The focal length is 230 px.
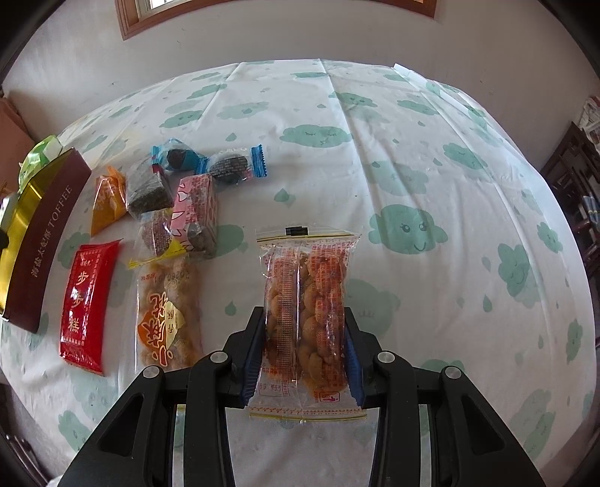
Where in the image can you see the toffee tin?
(45,240)

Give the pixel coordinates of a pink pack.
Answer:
(197, 206)

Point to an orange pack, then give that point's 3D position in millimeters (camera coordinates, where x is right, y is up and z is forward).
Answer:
(109,199), at (-172, 50, 150)

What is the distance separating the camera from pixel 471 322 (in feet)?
0.40

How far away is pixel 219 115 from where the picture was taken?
240 mm

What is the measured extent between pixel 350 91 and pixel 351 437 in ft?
1.28

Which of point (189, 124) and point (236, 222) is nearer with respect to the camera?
point (236, 222)

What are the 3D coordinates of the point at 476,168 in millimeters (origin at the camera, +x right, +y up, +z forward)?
(209, 102, 202)

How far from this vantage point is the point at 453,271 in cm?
14.1

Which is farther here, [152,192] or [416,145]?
[416,145]

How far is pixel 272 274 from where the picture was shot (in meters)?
0.12

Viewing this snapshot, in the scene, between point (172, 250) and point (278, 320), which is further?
point (172, 250)

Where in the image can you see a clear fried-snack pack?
(169, 318)

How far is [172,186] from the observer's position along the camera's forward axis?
180mm

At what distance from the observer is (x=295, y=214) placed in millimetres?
163

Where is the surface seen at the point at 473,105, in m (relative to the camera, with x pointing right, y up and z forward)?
(0.381, 0.329, 0.323)

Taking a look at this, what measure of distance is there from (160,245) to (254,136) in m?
0.15

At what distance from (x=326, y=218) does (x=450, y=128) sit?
0.26 meters

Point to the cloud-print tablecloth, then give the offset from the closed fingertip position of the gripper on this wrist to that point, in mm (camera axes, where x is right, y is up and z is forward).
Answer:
[413, 169], offset (105, 117, 62)

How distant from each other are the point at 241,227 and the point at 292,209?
0.04 metres

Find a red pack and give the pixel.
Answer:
(88, 304)

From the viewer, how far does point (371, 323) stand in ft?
0.41

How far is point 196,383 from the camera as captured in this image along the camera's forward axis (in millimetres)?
61
